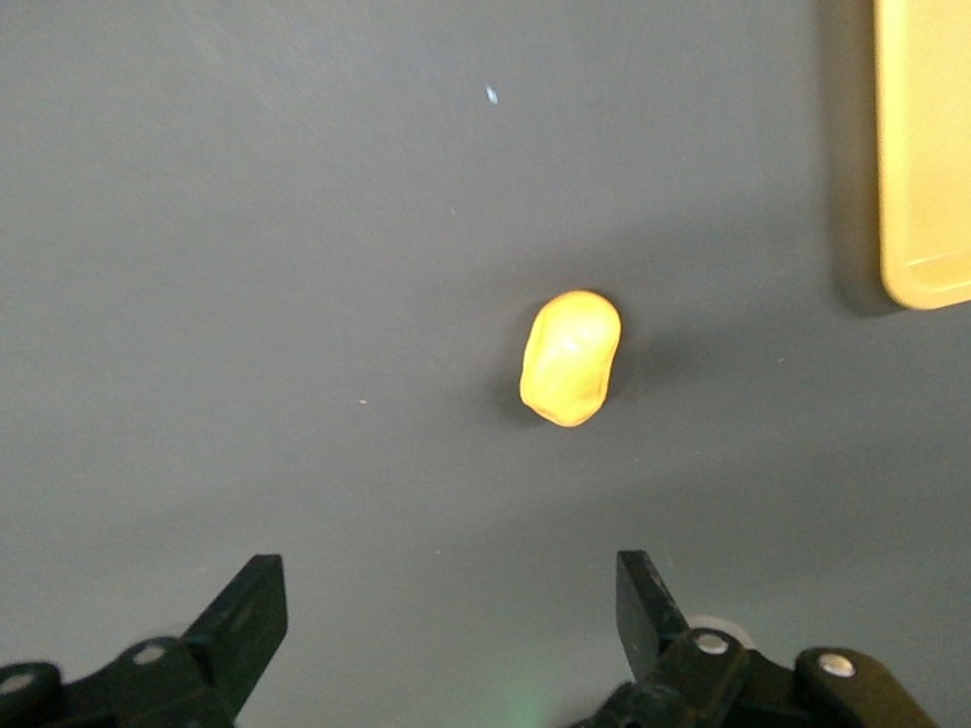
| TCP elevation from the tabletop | 27.2cm. |
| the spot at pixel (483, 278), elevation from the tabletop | 0.0cm. |
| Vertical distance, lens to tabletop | 40.3cm. |
